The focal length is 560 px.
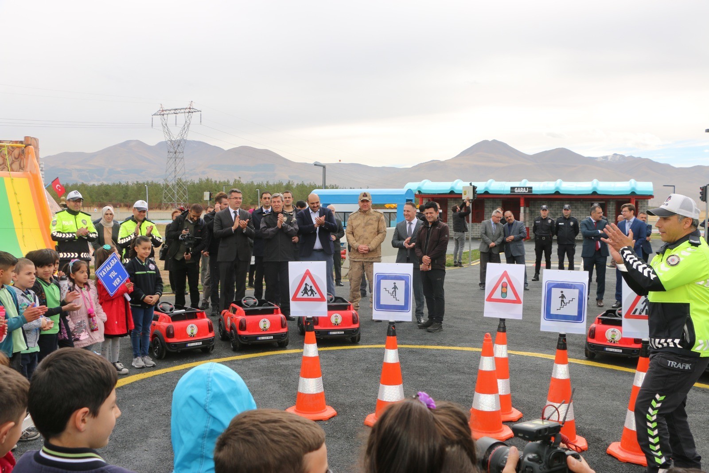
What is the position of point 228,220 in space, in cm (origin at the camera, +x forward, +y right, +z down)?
(1030, -234, -29)

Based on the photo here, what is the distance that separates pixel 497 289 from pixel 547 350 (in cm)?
283

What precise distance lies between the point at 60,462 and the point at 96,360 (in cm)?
40

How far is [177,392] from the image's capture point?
88.2 inches

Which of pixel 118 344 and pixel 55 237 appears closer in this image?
pixel 118 344

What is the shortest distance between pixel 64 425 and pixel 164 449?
3227mm

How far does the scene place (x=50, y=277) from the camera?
626cm

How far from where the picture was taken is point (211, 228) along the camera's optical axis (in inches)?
439

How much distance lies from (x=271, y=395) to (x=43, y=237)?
33.9ft

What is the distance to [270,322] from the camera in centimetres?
840

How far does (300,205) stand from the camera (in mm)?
11703

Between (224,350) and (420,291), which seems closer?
(224,350)

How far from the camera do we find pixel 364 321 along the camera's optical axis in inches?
427

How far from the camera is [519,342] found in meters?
9.27

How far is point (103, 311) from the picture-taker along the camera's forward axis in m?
6.99

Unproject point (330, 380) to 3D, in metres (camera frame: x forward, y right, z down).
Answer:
(7.05, -0.30, 1.83)

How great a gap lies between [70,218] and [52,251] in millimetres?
4251

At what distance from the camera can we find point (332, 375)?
287 inches

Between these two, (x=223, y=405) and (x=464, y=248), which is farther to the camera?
(x=464, y=248)

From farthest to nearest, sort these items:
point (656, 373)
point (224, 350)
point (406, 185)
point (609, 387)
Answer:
point (406, 185) → point (224, 350) → point (609, 387) → point (656, 373)

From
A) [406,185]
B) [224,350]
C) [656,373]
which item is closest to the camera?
[656,373]

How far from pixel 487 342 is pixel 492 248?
9.52m

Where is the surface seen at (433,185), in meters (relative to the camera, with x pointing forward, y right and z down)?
(40.47, 5.76, -3.73)
